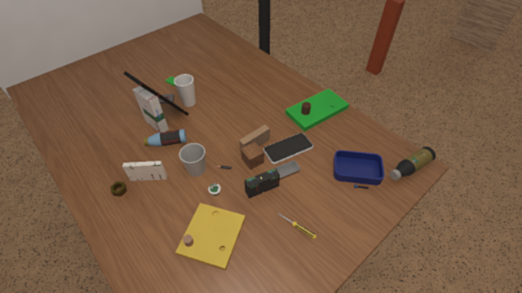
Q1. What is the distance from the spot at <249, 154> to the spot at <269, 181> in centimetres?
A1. 11.3 cm

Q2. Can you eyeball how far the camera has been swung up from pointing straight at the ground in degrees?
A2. 40 degrees

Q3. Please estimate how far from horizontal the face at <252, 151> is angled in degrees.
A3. 0 degrees

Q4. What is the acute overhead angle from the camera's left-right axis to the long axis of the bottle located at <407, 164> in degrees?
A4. 33 degrees

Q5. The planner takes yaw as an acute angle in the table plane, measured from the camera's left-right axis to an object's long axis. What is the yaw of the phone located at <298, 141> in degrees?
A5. 27 degrees

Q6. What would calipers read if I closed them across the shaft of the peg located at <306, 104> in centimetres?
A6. 3.2 cm

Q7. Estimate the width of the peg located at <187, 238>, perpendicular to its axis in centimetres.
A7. 2.3 cm

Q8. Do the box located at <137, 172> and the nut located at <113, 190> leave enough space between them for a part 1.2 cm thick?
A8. yes

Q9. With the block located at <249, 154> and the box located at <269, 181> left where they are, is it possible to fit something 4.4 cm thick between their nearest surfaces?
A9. yes

